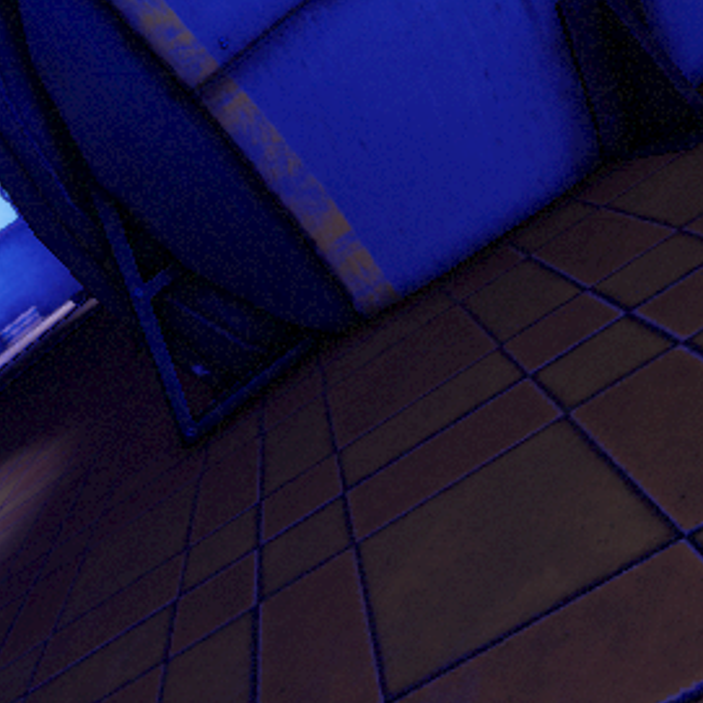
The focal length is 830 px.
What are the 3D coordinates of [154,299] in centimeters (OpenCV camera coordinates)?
(-135, -33, 551)

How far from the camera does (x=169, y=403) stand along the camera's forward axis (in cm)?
538

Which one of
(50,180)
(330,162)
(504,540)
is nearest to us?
(504,540)

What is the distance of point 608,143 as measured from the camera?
514 cm

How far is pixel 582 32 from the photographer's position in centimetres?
475

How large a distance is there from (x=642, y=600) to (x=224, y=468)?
2985mm

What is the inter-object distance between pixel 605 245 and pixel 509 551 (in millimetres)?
2087

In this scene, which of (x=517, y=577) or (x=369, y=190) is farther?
(x=369, y=190)

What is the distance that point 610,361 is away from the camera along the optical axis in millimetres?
3113

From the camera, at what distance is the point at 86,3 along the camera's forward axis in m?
4.59

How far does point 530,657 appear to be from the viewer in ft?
6.76

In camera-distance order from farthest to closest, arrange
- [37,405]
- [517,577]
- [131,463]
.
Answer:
1. [37,405]
2. [131,463]
3. [517,577]

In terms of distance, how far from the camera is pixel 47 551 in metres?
5.36

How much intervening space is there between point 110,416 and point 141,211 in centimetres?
353

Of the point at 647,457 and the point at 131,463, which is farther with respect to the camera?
the point at 131,463

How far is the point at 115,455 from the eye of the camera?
21.4ft

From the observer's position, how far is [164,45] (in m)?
4.53

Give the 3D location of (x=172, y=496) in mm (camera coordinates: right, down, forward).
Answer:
(-1072, 868, 4767)

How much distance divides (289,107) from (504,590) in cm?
312

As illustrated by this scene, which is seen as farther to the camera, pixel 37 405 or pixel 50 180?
pixel 37 405

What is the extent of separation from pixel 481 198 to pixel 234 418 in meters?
2.04

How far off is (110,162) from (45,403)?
8.04 m

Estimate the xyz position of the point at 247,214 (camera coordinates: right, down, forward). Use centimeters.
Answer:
(-64, -80, 496)
